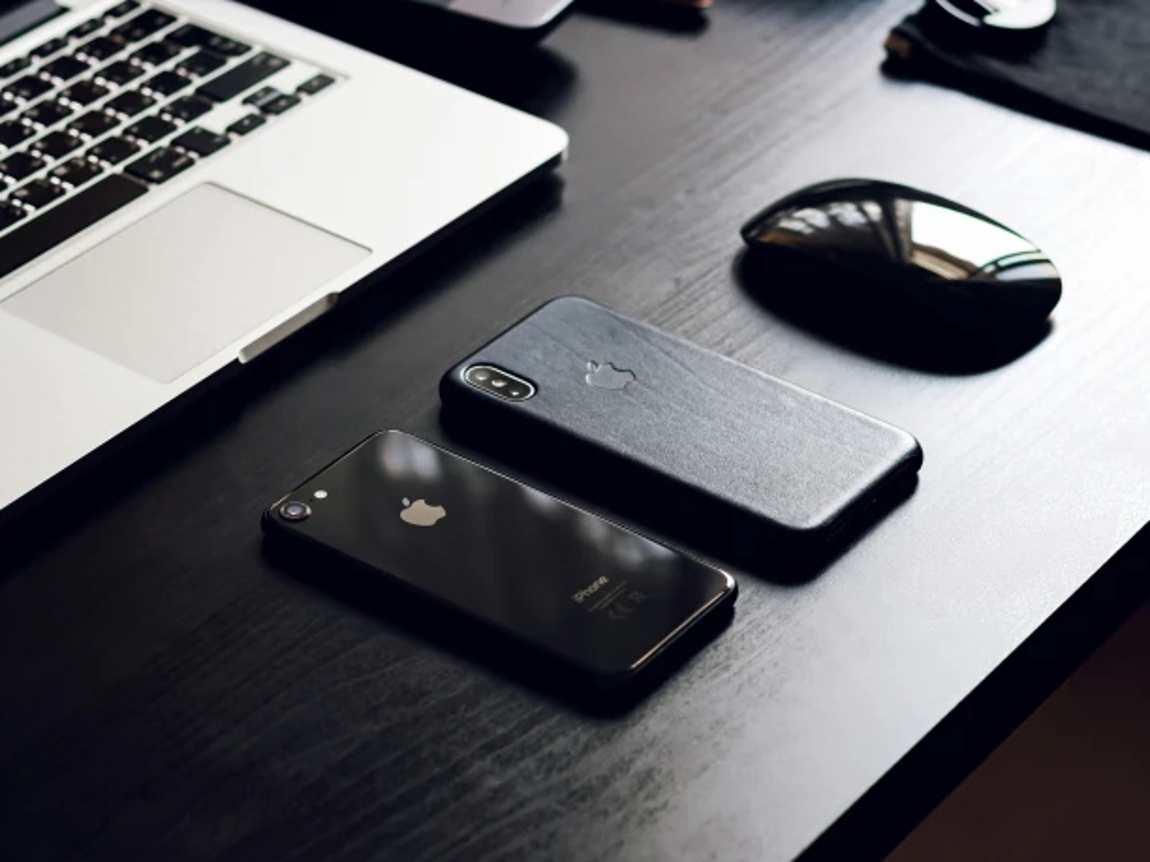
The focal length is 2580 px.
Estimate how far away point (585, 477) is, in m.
0.73
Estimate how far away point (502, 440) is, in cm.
74.5
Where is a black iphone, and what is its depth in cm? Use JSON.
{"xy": [675, 429], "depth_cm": 73.2}
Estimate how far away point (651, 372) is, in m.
0.75
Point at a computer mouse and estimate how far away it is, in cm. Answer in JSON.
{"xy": [908, 254], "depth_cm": 77.8}
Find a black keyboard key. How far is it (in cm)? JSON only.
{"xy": [36, 237], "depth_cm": 79.8}
